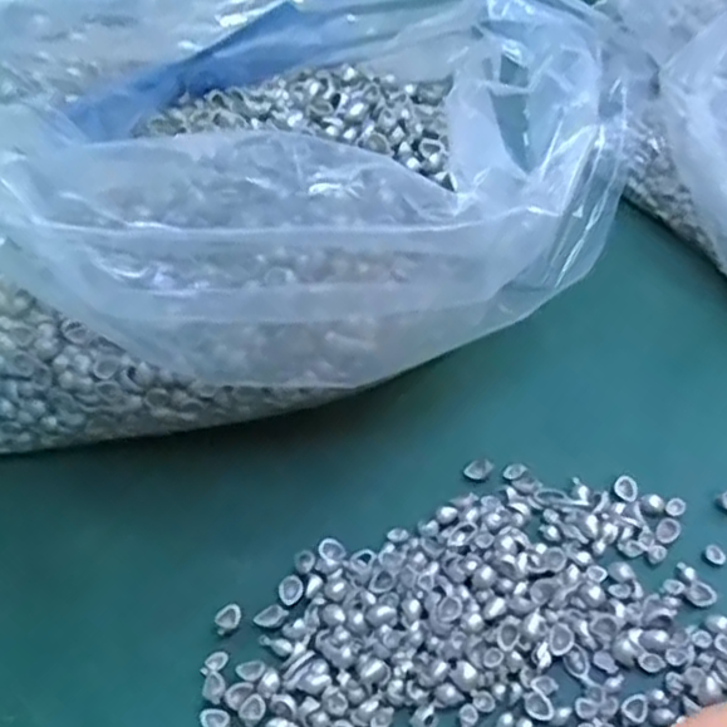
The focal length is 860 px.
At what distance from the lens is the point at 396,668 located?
1.132 feet

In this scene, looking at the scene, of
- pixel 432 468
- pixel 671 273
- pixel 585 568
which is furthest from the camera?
pixel 671 273

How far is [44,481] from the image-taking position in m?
0.429

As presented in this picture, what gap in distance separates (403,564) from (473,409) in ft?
0.309

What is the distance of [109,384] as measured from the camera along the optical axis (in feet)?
1.329

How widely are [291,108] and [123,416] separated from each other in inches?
6.62

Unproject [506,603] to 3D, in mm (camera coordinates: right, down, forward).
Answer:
(61, 103, 358)

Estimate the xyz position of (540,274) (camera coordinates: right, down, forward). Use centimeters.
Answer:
(8.4, -4.2, 40.8)

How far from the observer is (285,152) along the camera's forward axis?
1.328 feet

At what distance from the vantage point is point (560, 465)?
408 millimetres

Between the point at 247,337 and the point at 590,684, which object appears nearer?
the point at 590,684

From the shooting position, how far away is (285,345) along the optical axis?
1.264ft

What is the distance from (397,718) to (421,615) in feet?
0.148

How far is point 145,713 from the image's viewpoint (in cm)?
34.7

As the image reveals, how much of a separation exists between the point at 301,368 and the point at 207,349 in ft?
0.148

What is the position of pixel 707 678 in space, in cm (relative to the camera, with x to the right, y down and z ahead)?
(14.0, 12.8, 33.0)

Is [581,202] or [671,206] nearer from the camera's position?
[581,202]

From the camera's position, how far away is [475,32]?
0.408 meters

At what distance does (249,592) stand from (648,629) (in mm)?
175

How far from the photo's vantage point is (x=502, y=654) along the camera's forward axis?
1.119ft

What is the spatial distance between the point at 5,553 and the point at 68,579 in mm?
35

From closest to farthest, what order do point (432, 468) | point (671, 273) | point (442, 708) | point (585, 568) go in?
point (442, 708) < point (585, 568) < point (432, 468) < point (671, 273)

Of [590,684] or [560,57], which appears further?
[560,57]
